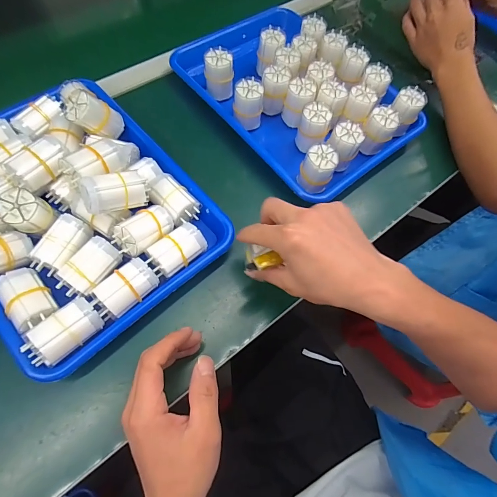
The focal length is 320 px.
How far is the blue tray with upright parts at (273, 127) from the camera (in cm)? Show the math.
Opposite edges: (231, 25), (372, 169)
Physical span ~ 29.3 cm
Apparent span = sqrt((372 - 231)**2 + (169 - 25)**2) = 202 px
Distance = focal length * physical span / apparent span = 320 * 29.3 / 202 = 46.4 cm
